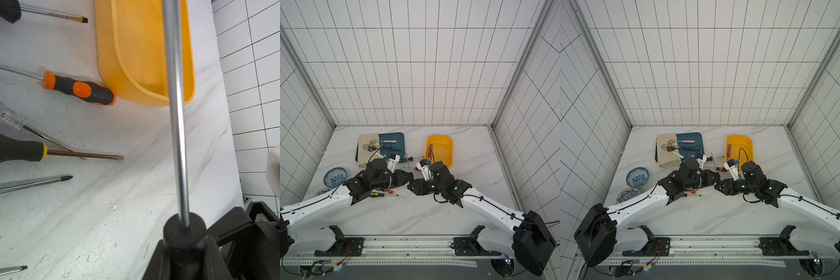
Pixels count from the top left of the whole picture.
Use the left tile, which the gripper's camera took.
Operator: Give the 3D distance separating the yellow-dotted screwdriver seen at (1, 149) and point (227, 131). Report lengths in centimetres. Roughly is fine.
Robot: about 54 centimeters
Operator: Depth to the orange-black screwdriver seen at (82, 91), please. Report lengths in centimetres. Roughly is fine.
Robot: about 24 centimeters
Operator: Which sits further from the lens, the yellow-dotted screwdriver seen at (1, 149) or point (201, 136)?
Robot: point (201, 136)
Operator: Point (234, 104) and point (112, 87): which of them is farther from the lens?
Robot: point (234, 104)
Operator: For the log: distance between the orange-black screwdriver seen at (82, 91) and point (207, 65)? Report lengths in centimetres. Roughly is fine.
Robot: about 40 centimeters
